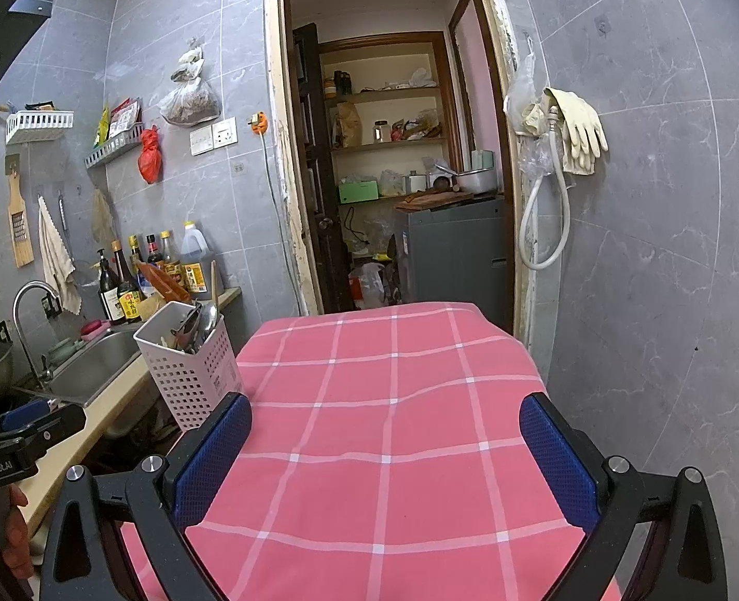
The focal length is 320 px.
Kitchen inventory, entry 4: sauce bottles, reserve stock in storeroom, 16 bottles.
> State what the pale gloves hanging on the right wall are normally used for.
They are normally worn to protect the hands during washing or cleaning.
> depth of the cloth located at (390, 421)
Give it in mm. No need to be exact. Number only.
353
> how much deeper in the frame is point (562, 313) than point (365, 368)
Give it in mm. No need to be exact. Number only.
445
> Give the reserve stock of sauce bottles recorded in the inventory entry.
16 bottles
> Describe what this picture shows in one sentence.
A gripper is held over a table with a pink and white checked tablecloth in a grey-tiled kitchen, with a sink and bottles on the left and a doorway to a storage area behind.
